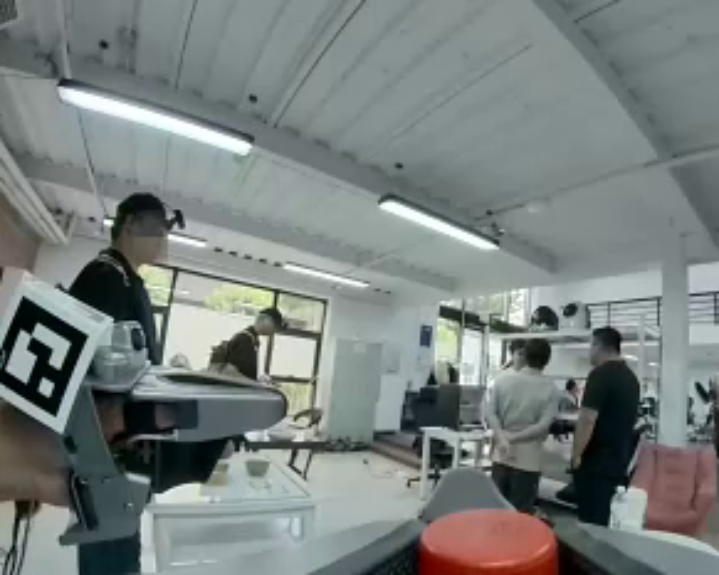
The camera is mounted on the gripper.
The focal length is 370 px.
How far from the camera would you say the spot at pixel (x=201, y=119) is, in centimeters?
233.9 cm from the camera.
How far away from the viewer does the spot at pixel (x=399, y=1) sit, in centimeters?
Looks like 162.5 cm.
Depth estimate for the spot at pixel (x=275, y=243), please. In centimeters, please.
Estimated at 491.2 cm.
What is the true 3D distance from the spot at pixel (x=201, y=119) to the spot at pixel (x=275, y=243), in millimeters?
About 2616 mm apart.
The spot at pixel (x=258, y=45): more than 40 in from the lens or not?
Yes
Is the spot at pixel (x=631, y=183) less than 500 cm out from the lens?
Yes
